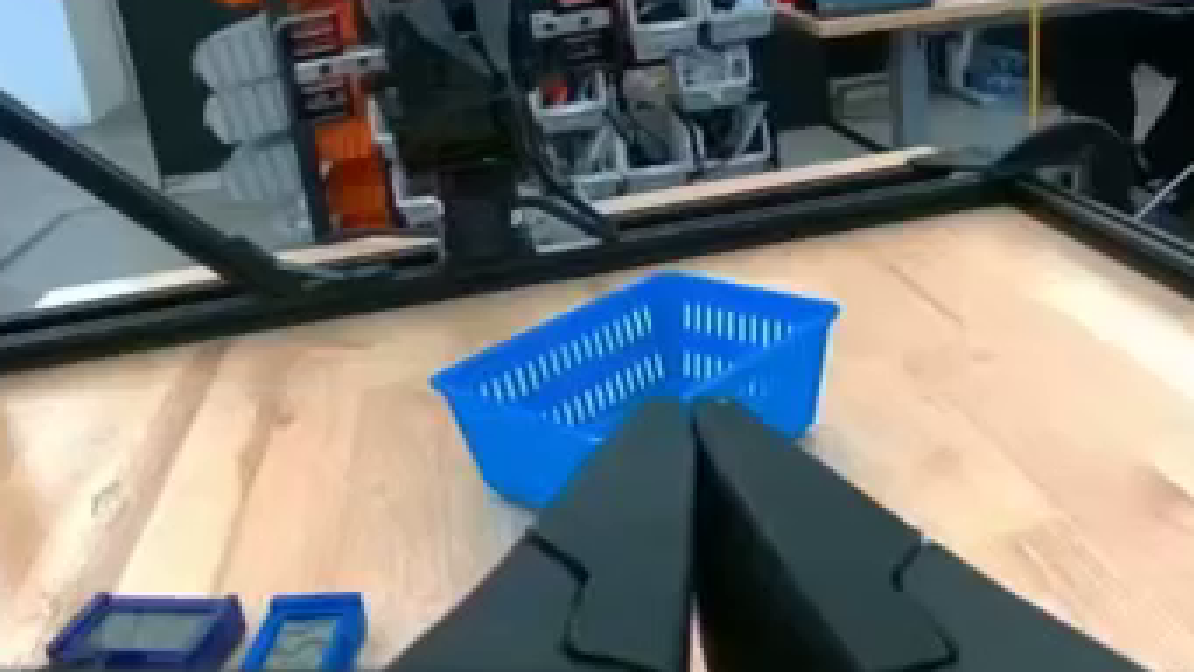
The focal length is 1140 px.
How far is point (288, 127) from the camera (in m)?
2.59
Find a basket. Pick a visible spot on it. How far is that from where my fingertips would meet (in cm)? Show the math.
Where the fingertips would meet: at (684, 442), depth ≈ 10.9 cm
Basket: at (688, 334), depth ≈ 56.3 cm
Ahead = object depth − fingertip depth = 56.3 − 10.9 = 45.4 cm
Right of the fingertips ≈ 4.6 cm
Down from the fingertips ≈ 2.4 cm
Total distance = √(ahead² + right² + down²) = √(45.4² + 4.6² + 2.4²) = 45.7 cm
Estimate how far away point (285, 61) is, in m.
2.54
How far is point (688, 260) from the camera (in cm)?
75.2
